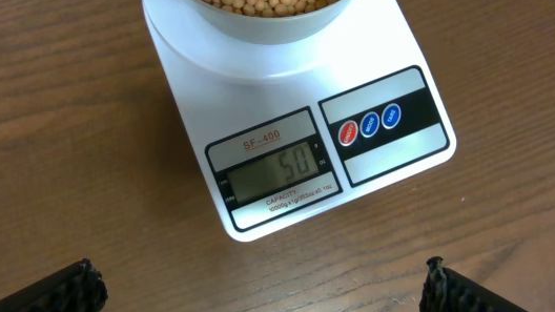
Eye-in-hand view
Do you think the bowl or the scale is closer to the camera?
The bowl

how long the display is? A rough figure will do.
51 mm

How wide is the display from the gripper's point of view? A rough figure will do.
19 mm

